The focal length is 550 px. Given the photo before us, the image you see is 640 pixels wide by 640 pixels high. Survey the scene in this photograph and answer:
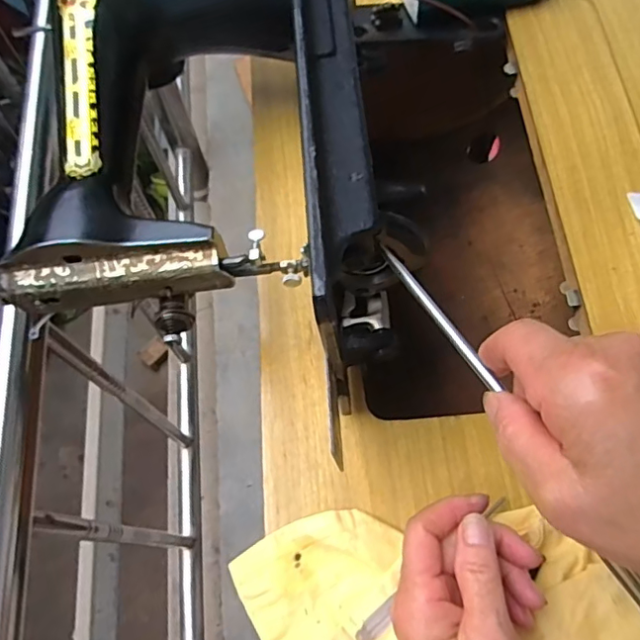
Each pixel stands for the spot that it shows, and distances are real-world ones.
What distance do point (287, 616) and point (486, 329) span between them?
1.299 ft

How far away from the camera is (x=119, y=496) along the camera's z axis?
0.850 m

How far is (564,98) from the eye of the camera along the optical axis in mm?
512

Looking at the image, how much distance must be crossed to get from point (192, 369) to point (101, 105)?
0.618m

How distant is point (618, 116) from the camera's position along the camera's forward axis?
500mm

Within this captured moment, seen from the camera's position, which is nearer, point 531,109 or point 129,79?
point 129,79

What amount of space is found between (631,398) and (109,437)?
830mm

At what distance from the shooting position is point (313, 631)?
33.5 cm

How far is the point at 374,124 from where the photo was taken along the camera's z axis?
0.638 metres

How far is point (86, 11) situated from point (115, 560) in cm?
70.4

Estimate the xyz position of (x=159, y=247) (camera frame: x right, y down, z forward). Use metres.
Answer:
(-0.095, -0.043, 0.338)

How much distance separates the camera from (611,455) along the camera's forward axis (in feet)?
0.563

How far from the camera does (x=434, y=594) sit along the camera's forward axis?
0.269 metres

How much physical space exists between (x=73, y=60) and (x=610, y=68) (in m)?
0.472

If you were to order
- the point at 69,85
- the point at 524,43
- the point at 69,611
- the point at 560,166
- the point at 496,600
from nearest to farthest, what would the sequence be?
the point at 496,600 < the point at 69,85 < the point at 560,166 < the point at 524,43 < the point at 69,611

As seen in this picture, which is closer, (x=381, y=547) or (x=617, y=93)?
(x=381, y=547)

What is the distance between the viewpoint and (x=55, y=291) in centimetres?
34.6

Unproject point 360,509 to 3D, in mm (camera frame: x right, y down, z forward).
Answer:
(28, 128, 366)

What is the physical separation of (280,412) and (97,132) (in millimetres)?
223

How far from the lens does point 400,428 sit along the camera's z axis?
15.31 inches

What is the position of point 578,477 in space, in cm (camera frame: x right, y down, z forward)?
(8.9, 5.4, 18.3)

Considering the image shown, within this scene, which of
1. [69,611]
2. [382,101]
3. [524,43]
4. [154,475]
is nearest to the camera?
[524,43]

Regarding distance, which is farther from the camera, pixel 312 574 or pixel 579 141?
pixel 579 141
